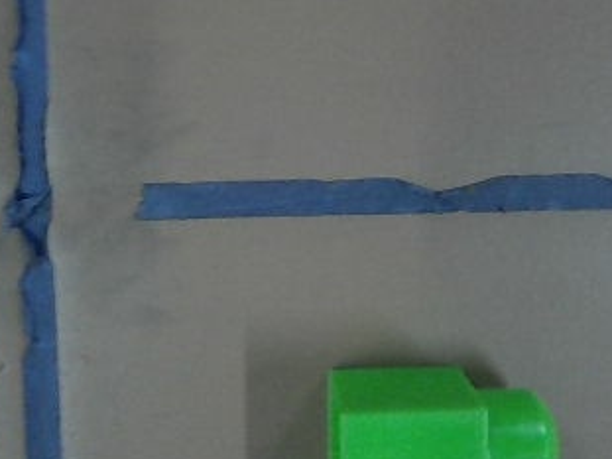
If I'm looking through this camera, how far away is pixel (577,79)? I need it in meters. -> 0.250
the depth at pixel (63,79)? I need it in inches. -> 9.5
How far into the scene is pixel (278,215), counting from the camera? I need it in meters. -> 0.252
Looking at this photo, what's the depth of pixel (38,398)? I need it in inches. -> 10.2
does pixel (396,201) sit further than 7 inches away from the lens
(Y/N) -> Y
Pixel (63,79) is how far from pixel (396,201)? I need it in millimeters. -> 96
